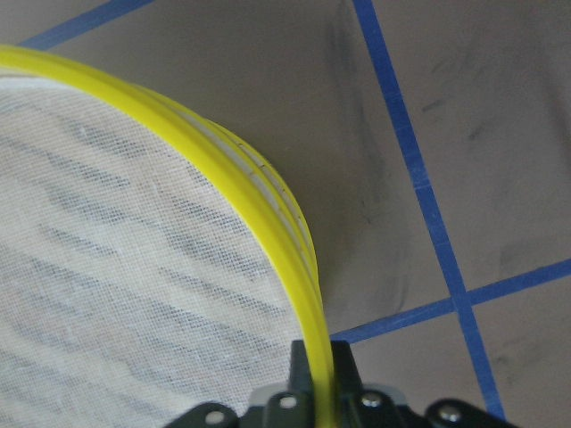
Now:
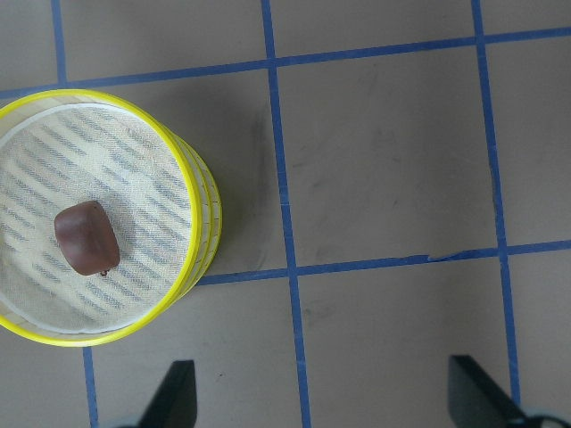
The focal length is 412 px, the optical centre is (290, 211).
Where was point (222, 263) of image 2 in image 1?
[332, 315]
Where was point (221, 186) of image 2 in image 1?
[296, 183]
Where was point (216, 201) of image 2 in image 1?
[299, 217]
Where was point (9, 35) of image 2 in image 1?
out of view
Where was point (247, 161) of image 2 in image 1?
[332, 124]
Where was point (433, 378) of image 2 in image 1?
out of view
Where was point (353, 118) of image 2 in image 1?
out of view
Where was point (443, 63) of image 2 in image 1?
out of view
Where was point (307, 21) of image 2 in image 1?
out of view
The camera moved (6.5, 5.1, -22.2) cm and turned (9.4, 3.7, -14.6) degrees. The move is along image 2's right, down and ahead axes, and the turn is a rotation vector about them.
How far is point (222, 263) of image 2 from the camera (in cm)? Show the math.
Match in image 1: (332, 315)
Lens distortion: small
With the camera's turn undone = (332, 315) rotated by (-9.4, -3.7, 14.6) degrees = (269, 394)
Parallax in y = 394 − 263 = 131 px
Pixels from centre = 394 − 211 = 183 px
Depth = (focal length × move down − pixels from centre × move ahead) / parallax = (412 × 5.1 − 183 × (-22.2)) / 131 = (2101.2 − (-4062.6)) / 131 = 6163.8 / 131 = 47.1 cm
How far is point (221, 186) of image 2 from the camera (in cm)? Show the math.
Match in image 1: (296, 183)
Lens distortion: small
With the camera's turn undone = (296, 183) rotated by (-9.4, -3.7, 14.6) degrees = (268, 249)
Parallax in y = 249 − 186 = 63 px
Pixels from centre = 249 − 211 = 38 px
Depth = (focal length × move down − pixels from centre × move ahead) / parallax = (412 × 5.1 − 38 × (-22.2)) / 63 = (2101.2 − (-843.6)) / 63 = 2944.8 / 63 = 46.7 cm
